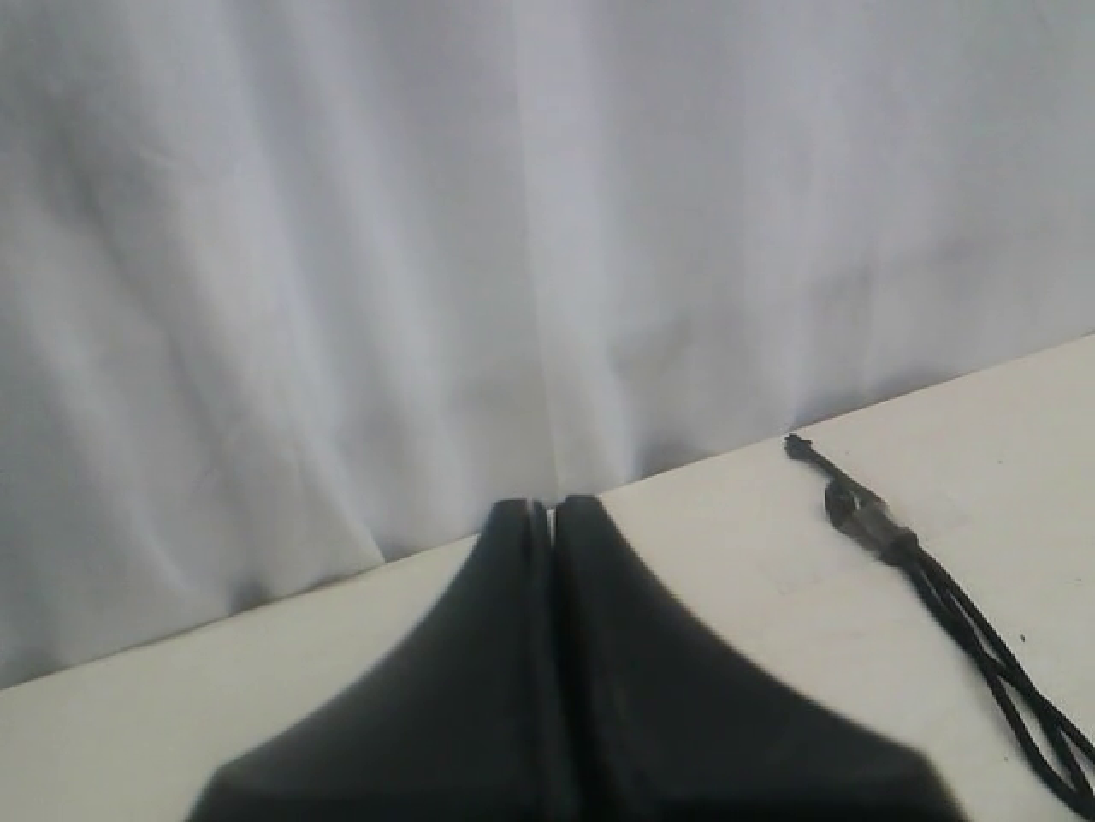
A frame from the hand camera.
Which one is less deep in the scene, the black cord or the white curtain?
white curtain

